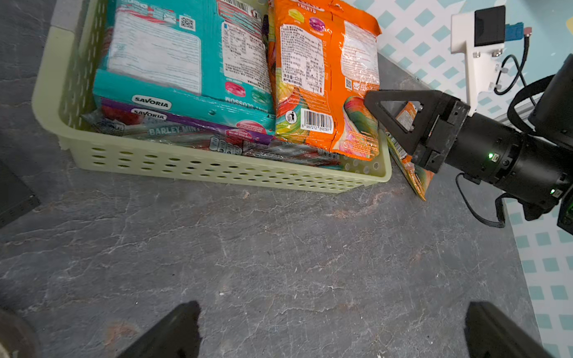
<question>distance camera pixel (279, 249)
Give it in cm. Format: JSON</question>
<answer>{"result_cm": 30.6}</answer>
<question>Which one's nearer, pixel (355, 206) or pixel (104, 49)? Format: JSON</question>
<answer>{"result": "pixel (104, 49)"}</answer>
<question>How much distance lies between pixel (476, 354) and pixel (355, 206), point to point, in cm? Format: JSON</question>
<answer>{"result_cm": 29.6}</answer>
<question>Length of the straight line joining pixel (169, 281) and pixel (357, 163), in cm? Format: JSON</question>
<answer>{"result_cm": 23.0}</answer>
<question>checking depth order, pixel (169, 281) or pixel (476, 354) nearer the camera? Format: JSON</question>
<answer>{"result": "pixel (476, 354)"}</answer>
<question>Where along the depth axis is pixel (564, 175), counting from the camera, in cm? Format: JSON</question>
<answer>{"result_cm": 21.0}</answer>
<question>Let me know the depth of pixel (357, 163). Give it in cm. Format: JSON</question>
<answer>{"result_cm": 34.5}</answer>
